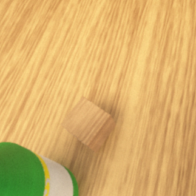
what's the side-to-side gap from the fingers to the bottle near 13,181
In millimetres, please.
Left: 47 mm.

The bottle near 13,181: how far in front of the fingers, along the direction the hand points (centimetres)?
2.4 cm.

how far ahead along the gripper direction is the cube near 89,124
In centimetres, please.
10.0 cm.

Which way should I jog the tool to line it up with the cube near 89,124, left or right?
Left.

